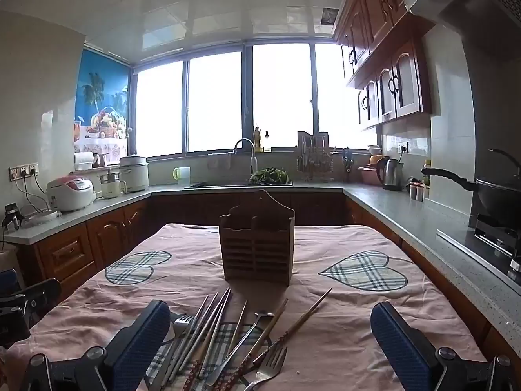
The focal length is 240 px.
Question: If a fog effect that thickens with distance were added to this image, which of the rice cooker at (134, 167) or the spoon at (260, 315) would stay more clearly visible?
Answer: the spoon

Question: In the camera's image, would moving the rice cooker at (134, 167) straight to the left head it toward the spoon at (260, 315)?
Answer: no

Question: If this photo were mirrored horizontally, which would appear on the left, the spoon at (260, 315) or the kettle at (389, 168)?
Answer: the kettle

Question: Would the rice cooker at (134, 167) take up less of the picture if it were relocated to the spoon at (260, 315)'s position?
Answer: no

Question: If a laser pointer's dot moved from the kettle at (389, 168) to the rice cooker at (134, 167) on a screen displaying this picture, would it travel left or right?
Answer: left

